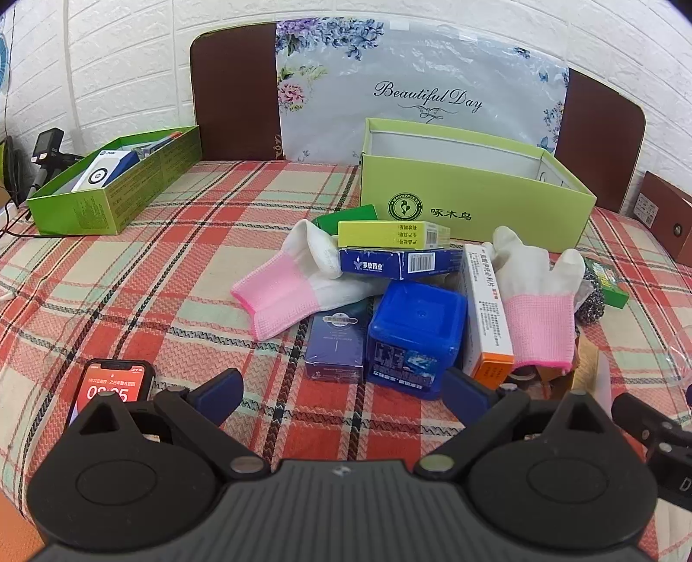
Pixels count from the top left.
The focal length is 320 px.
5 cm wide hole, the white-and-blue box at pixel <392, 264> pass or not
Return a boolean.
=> true
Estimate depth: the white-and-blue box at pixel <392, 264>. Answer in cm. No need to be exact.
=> approx. 21 cm
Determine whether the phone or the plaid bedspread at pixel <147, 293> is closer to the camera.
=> the phone
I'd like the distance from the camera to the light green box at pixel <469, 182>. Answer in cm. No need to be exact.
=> approx. 28 cm
